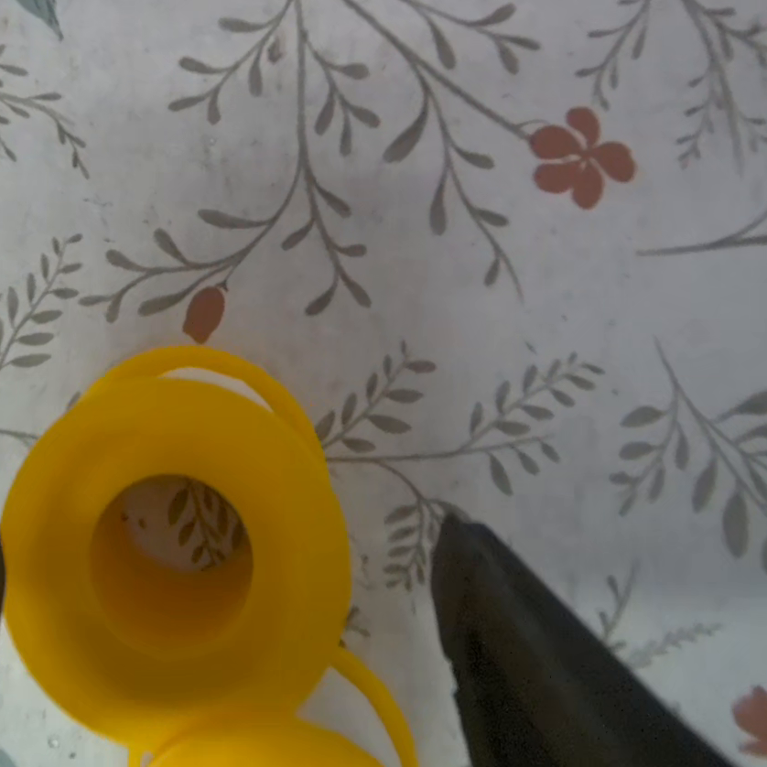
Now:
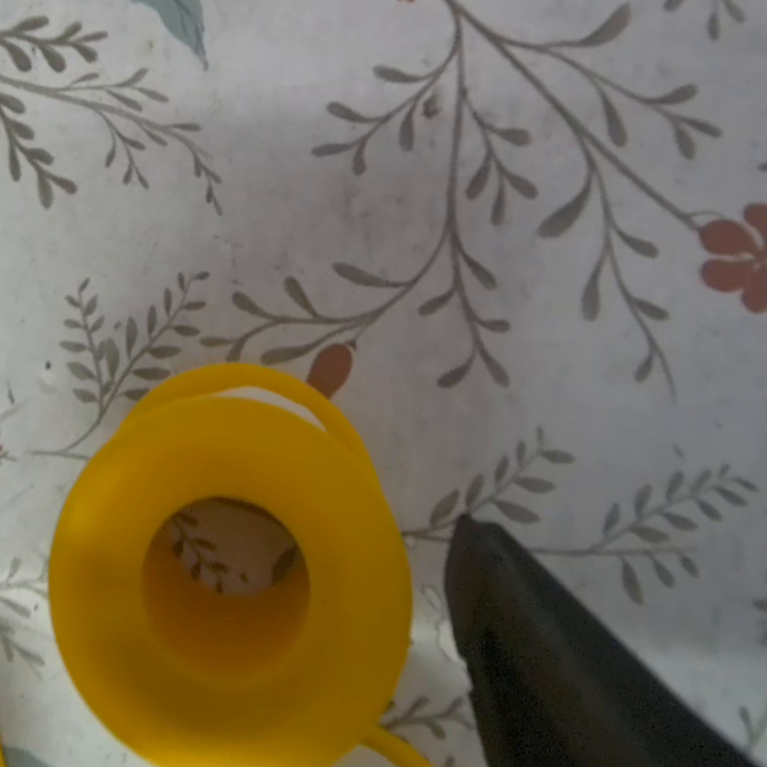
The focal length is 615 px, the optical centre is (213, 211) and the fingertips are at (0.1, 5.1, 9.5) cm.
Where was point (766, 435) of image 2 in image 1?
[606, 321]
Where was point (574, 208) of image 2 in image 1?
[414, 131]
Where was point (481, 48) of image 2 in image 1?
out of view
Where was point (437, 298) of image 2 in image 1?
[297, 232]
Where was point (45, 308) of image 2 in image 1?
out of view
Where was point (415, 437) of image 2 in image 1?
[290, 365]
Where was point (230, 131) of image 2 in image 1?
[89, 96]
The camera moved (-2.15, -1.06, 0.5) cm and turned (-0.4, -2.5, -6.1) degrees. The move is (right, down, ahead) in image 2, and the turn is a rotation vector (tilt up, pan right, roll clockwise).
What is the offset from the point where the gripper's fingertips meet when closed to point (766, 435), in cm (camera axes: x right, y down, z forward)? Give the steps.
Match in image 1: (606, 321)
Lens distortion: small
Corrected for the turn = (606, 321) rotated by (0.4, 2.5, 6.1) degrees = (630, 363)
Parallax in x = 630 − 766 = -136 px
Pixels from centre = 630 − 213 = 417 px
Depth = (focal length × move right − pixels from centre × move ahead) ÷ parallax = (615 × (-2.15) − 417 × 0.5) ÷ (-136) = (-1322.25 − 208.5) ÷ (-136) = -1530.75 ÷ (-136) = 11.3 cm
Right of the camera ≈ 10.2 cm
Down from the camera ≈ 3.8 cm
Offset = (right, down, depth) − fingertips = (10.2, 3.8, 11.3) − (0.1, 5.1, 9.5) = (10.1, -1.3, 1.8) cm
Is that point where the fingertips would close? no
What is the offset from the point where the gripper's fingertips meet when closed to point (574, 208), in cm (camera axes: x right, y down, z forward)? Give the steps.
Match in image 1: (414, 131)
Lens distortion: small
Corrected for the turn = (414, 131) rotated by (0.4, 2.5, 6.1) degrees = (452, 149)
Parallax in x = 452 − 574 = -122 px
Pixels from centre = 452 − 213 = 239 px
Depth = (focal length × move right − pixels from centre × move ahead) ÷ parallax = (615 × (-2.15) − 239 × 0.5) ÷ (-122) = (-1322.25 − 119.5) ÷ (-122) = -1441.75 ÷ (-122) = 11.8 cm
Right of the camera = (x − centre x) × depth ÷ focal length = (574 − 213) × 11.8 ÷ 615 = 6.9 cm
Down from the camera = (y − centre y) × depth ÷ focal length = (208 − 211) × 11.8 ÷ 615 = -0.1 cm
Offset = (right, down, depth) − fingertips = (6.9, -0.1, 11.8) − (0.1, 5.1, 9.5) = (6.8, -5.2, 2.3) cm
Is that point where the fingertips would close? no
